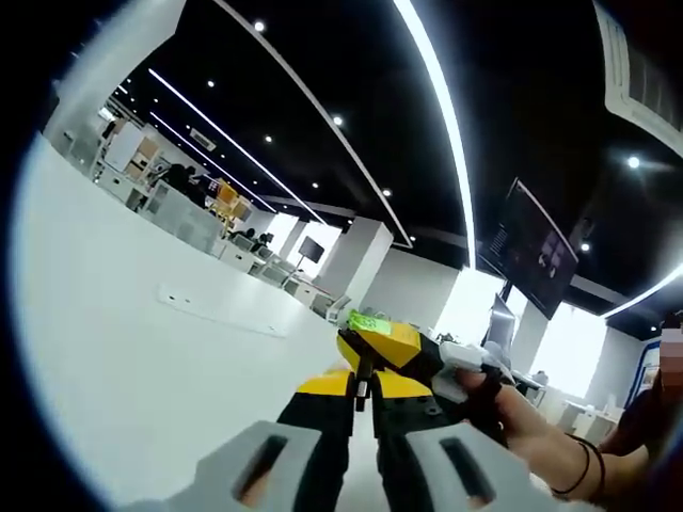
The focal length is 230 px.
Would pixel (x=257, y=189) be farther from the viewpoint than pixel (x=489, y=292)?
=> yes
What distance separates pixel (x=305, y=223) from the camera in feet?
=> The camera sees pixel (x=305, y=223) at a depth of 20.3 feet.
i need the depth for pixel (x=376, y=267)
(in feet)
=> From where the picture was taken, pixel (x=376, y=267) is about 16.1 feet away.
Is the distance from the camera to pixel (x=475, y=338) smaller than the distance from the camera to pixel (x=233, y=330)?
=> no
What's the camera's distance to pixel (x=369, y=275) in feet?
=> The depth of pixel (x=369, y=275) is 15.8 feet.
